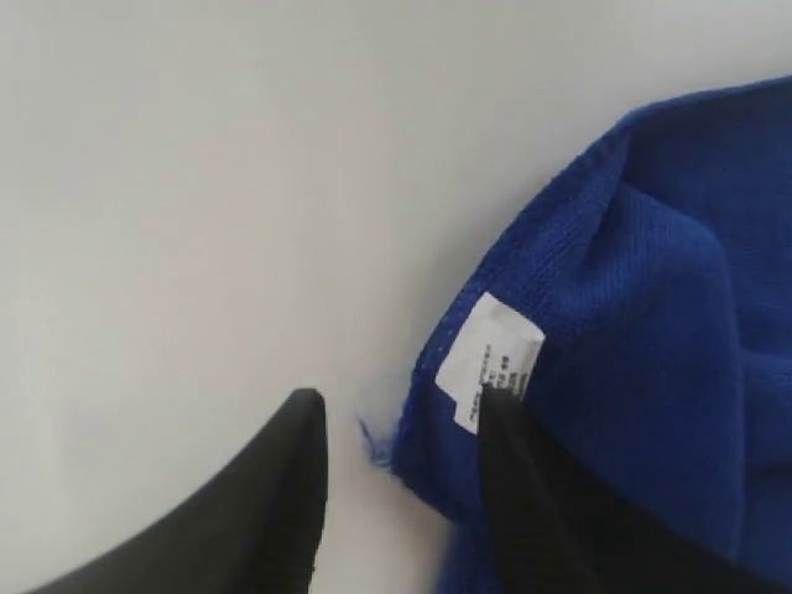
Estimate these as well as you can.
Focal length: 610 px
How far are the pincers' tips from the white label? Roughly is fine. Answer: 0.04m
